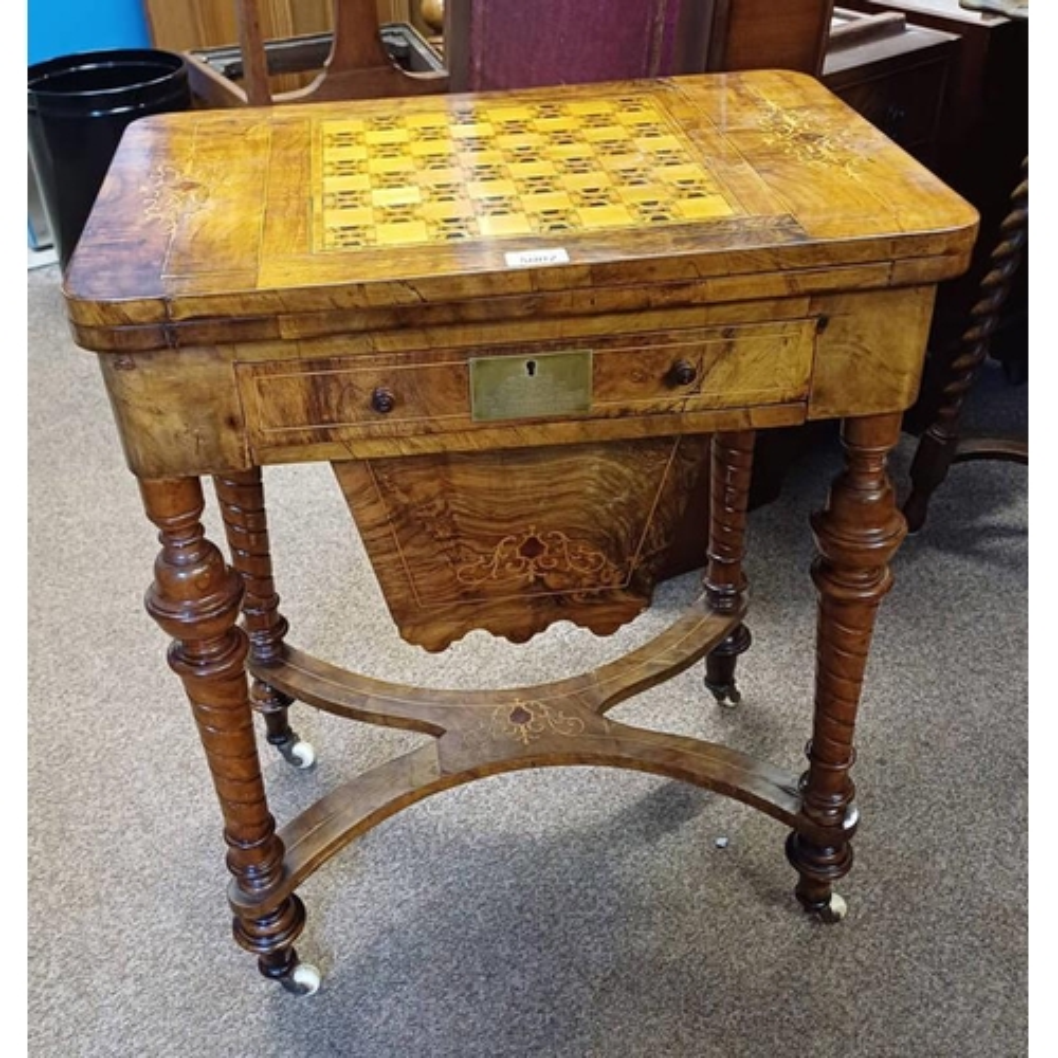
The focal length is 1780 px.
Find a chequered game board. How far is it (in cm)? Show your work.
Pixel: (504, 172)
Edges: (318, 180), (703, 168)
Span in pixels = sqrt((703 - 318)**2 + (180 - 168)**2) = 385 px
Actual span ~ 29.3 cm
Depth = focal length * actual span / span in pixels = 1780 * 29.3 / 385 = 135.5 cm
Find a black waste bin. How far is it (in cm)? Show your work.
Pixel: (92, 123)
Edges: (45, 210), (136, 49)
Span in pixels = sqrt((136 - 45)**2 + (210 - 49)**2) = 185 px
Actual span ~ 26.6 cm
Depth = focal length * actual span / span in pixels = 1780 * 26.6 / 185 = 255.9 cm
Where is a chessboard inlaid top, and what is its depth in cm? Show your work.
Pixel: (504, 199)
Edges: (85, 231), (961, 199)
Span in pixels = sqrt((961 - 85)**2 + (231 - 199)**2) = 877 px
Actual span ~ 64.0 cm
Depth = focal length * actual span / span in pixels = 1780 * 64.0 / 877 = 129.9 cm
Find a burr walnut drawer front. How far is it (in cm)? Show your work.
Pixel: (525, 384)
Edges: (246, 405), (809, 358)
Span in pixels = sqrt((809 - 246)**2 + (405 - 358)**2) = 565 px
Actual span ~ 39.7 cm
Depth = focal length * actual span / span in pixels = 1780 * 39.7 / 565 = 125.1 cm
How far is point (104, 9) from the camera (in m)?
2.950
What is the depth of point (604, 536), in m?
1.500
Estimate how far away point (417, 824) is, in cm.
173.7
